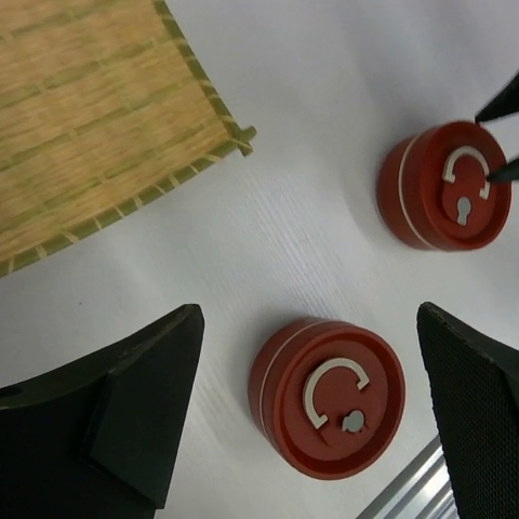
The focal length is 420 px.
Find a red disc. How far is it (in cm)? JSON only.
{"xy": [325, 386], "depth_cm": 31.0}
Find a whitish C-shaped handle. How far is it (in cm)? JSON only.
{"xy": [318, 421], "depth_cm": 30.7}
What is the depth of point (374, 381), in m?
0.33
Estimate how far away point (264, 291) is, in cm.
35.3
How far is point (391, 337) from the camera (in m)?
0.41
